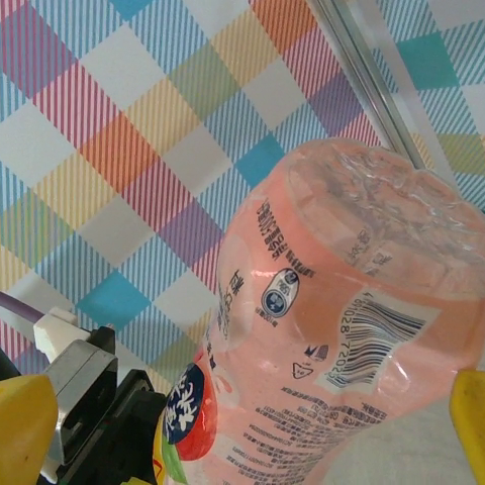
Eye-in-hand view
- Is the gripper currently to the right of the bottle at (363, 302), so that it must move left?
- no
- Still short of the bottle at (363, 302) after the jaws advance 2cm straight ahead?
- no
